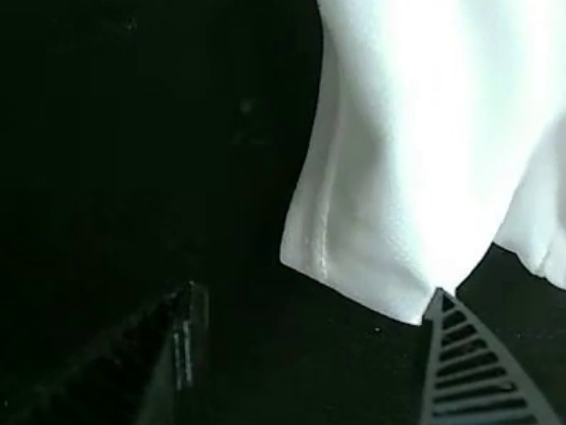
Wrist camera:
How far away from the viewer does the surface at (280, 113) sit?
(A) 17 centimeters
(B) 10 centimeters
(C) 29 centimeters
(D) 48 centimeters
(A) 17 centimeters
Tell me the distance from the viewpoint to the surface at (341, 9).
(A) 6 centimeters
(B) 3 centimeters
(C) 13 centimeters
(C) 13 centimeters
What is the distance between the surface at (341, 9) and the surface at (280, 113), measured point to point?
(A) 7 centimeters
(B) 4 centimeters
(B) 4 centimeters
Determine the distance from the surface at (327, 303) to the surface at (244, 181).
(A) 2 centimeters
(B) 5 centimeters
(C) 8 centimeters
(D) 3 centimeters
(B) 5 centimeters
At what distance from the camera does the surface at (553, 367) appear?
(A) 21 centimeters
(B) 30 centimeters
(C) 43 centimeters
(A) 21 centimeters
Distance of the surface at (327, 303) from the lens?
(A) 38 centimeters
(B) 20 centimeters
(B) 20 centimeters
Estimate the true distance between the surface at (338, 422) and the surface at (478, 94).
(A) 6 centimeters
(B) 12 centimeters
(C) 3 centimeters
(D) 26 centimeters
(B) 12 centimeters
